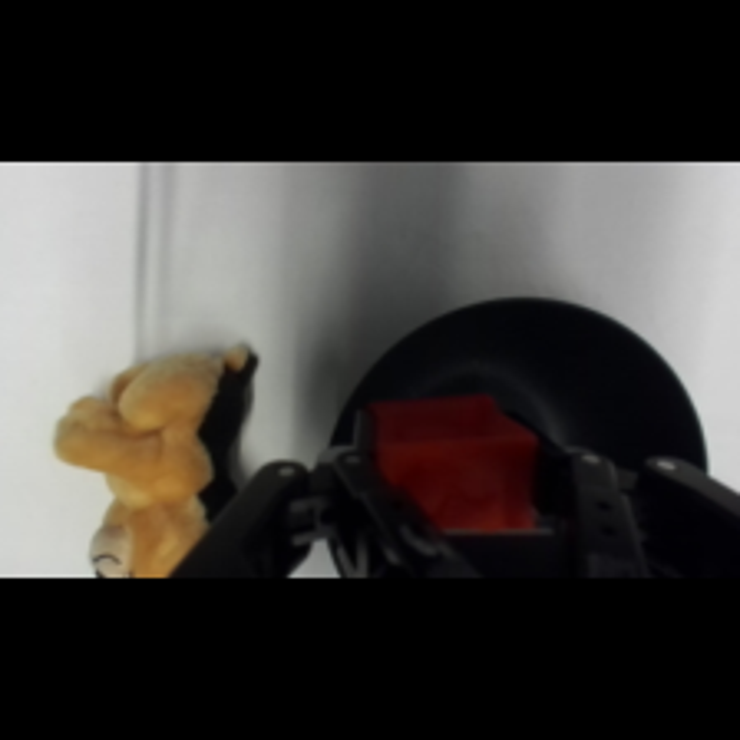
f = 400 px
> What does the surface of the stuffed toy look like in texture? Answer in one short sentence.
It looks soft and plush, like short fuzzy fabric.
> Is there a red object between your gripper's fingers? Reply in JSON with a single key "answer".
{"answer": "yes"}
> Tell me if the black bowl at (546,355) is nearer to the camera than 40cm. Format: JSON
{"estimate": true}
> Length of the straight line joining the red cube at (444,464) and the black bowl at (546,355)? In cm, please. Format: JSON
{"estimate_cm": 11.8}
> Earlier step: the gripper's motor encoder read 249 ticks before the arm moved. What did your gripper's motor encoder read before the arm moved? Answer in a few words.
249 ticks
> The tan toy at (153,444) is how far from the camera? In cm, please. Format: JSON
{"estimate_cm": 17.1}
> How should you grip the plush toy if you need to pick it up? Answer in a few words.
Gently, around its soft body.
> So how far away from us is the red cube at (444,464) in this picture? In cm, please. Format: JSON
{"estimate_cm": 12.3}
